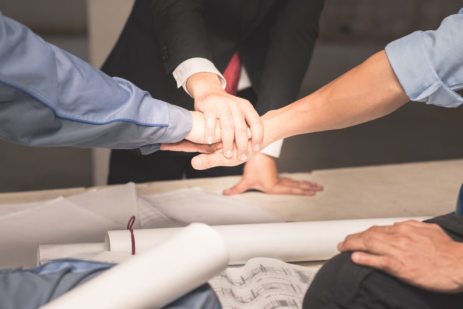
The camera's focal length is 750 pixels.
<question>I'm wondering whether the white dress shirt cuff at (194, 69) is less wide than 0.19 m. Yes or no?</question>
<answer>yes</answer>
<question>Determine whether the rolled blueprint at (262, 237) is wider than 0.11 m. Yes or no?</question>
<answer>no</answer>
<question>I'm wondering how far the rolled blueprint at (262, 237) is from the white dress shirt cuff at (194, 69). Round it.</question>
<answer>0.3 m</answer>
<question>How much distance separates the camera from the white dress shirt cuff at (194, 69)? Round it.</question>
<answer>1.4 m</answer>
